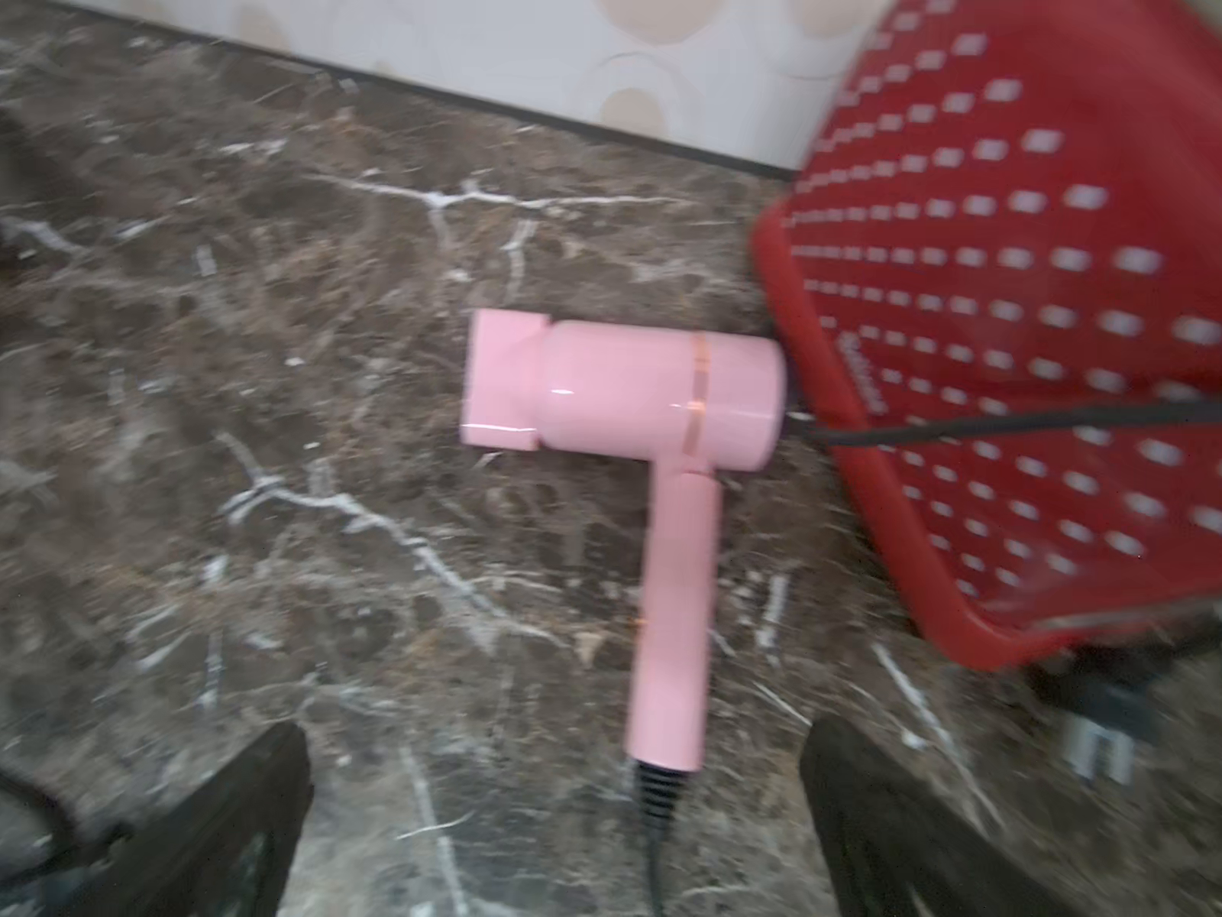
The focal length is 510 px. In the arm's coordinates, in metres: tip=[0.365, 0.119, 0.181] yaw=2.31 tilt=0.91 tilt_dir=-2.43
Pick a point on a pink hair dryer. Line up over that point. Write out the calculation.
Pink hair dryer: pixel (674, 399)
Going straight down, the gripper lands at: (545, 729)
Offset right in the image ≈ 0.058 m
Offset up in the image ≈ 0.135 m
Image right, in the arm's axes = (cos(yaw), sin(yaw)) = (cos(2.31), sin(2.31)) = (-0.674, 0.739)
Image up, in the arm's axes = (-sin(yaw), cos(yaw)) = (-0.739, -0.674)
Move = offset right × image right + offset up × image up = 0.058 × (-0.674, 0.739) + 0.135 × (-0.739, -0.674) = (-0.139, -0.048) m
Goal = tip + move = (0.365, 0.119) + (-0.139, -0.048) = (0.226, 0.071) m
Length of the move = √((-0.139)² + (-0.048)²) = 0.147 m
Already lined up (within 0.02 m)? 0.147 ≥ 0.02, so no
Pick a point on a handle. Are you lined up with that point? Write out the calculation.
Handle: pixel (678, 578)
Going straight down, the gripper lands at: (545, 729)
Offset right in the image ≈ 0.060 m
Offset up in the image ≈ 0.060 m
Image right, in the arm's axes = (cos(yaw), sin(yaw)) = (cos(2.31), sin(2.31)) = (-0.674, 0.739)
Image up, in the arm's axes = (-sin(yaw), cos(yaw)) = (-0.739, -0.674)
Move = offset right × image right + offset up × image up = 0.060 × (-0.674, 0.739) + 0.060 × (-0.739, -0.674) = (-0.085, 0.004) m
Goal = tip + move = (0.365, 0.119) + (-0.085, 0.004) = (0.280, 0.123) m
Length of the move = √((-0.085)² + 0.004²) = 0.085 m
Lined up (within 0.02 m)? 0.085 ≥ 0.02, so no
